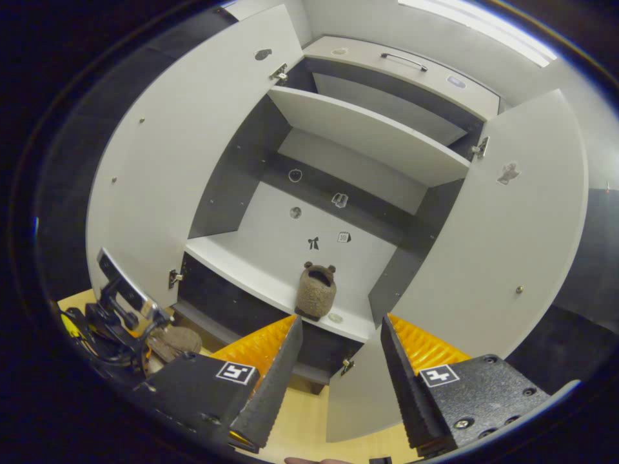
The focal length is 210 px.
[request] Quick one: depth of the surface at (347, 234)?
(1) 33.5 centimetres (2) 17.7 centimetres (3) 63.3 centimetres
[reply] (3) 63.3 centimetres
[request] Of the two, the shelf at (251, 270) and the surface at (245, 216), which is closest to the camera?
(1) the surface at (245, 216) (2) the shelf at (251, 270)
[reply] (2) the shelf at (251, 270)
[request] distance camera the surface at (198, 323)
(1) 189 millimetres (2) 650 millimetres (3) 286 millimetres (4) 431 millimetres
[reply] (4) 431 millimetres
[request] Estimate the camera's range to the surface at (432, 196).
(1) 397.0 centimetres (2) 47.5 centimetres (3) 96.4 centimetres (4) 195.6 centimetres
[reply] (2) 47.5 centimetres
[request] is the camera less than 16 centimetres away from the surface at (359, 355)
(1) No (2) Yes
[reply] (1) No
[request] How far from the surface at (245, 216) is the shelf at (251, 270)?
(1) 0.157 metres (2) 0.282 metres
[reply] (2) 0.282 metres
